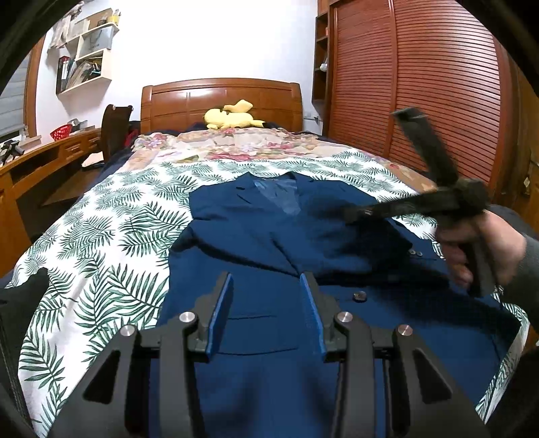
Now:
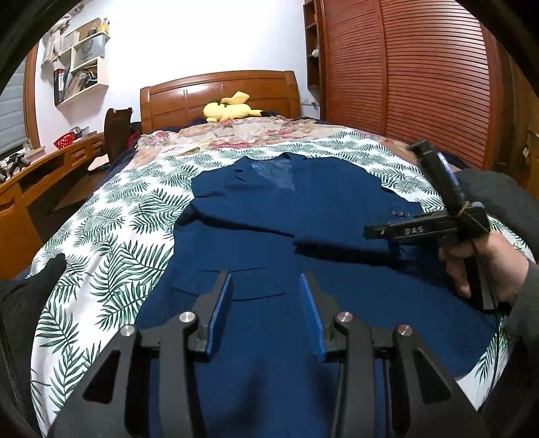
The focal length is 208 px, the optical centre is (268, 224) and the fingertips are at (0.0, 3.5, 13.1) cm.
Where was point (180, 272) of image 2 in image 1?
[177, 305]
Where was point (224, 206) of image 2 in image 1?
[225, 232]
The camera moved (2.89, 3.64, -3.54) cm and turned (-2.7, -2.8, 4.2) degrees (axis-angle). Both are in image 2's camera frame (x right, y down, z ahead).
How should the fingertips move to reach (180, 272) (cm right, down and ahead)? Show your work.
In image 1: (177, 305)
Lens distortion: too large to triangulate
Estimated depth ≈ 23.3 cm
Right of the camera ≈ -10.7 cm
Down from the camera ≈ 6.0 cm
Offset = (right, down, depth) − fingertips = (-10.7, 6.0, 23.3) − (0.0, 3.5, 13.1) = (-10.7, 2.5, 10.2) cm
Between the fingers? no
